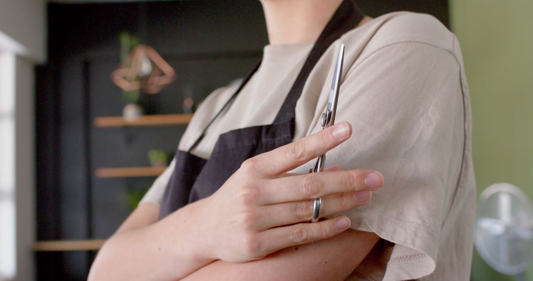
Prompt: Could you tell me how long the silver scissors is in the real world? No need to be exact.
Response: I'd say 15 cm.

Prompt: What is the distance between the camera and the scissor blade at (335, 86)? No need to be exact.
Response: Approximately 55 cm.

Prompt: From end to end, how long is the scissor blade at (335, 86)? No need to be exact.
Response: I'd put the scissor blade at (335, 86) at 7 cm.

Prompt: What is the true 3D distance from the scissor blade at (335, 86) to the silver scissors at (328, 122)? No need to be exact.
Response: The distance is about 4 cm.

